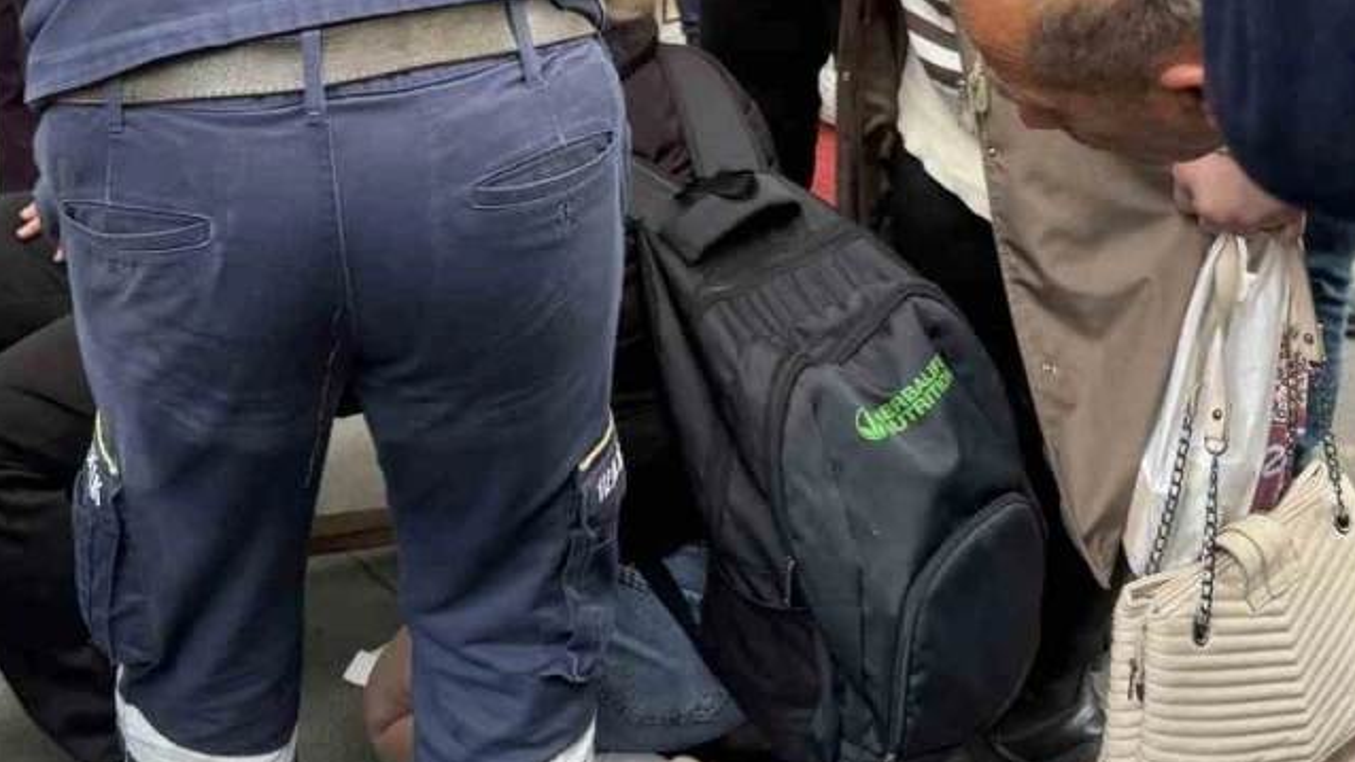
The camera is separated from the white plastic bag located at column 1215, row 400 by 4.9 feet.
The range from the camera to the cream quilted handbag located at column 1247, row 652 is 4.8 feet.
From the lens, the black backpack located at column 829, row 468 is about 5.0 feet away.
